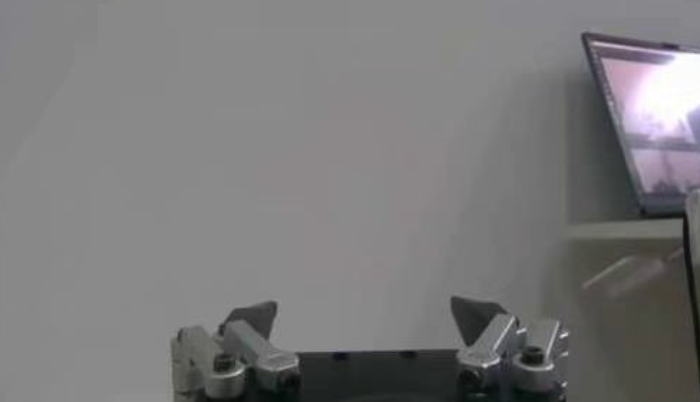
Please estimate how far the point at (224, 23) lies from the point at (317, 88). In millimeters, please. about 128 millimeters
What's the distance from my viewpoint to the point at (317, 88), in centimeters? about 57.3 centimeters
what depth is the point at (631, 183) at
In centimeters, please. about 57.1 centimeters
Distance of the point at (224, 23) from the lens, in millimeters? about 546 millimeters
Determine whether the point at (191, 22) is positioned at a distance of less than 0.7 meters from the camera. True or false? true
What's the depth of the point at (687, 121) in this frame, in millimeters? about 654 millimeters
